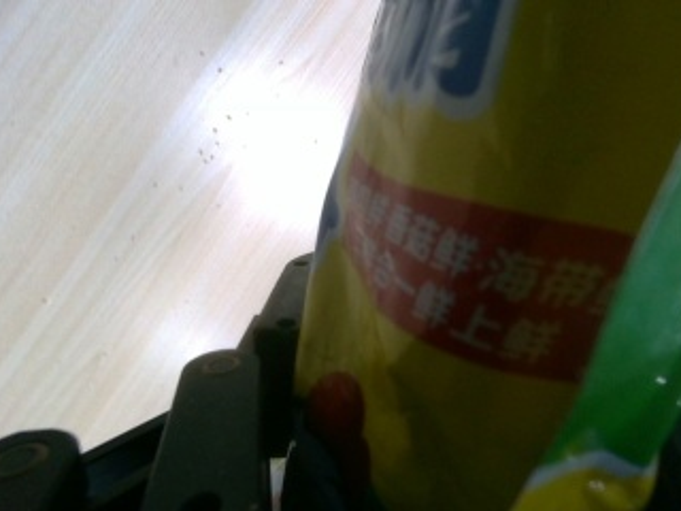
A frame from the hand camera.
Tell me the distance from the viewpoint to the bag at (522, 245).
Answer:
The scene depth at the bag at (522, 245) is 4.8 cm.
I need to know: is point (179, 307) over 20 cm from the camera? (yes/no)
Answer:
yes
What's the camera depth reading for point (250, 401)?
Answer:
Relative to the camera, point (250, 401) sits at a depth of 6.7 cm.
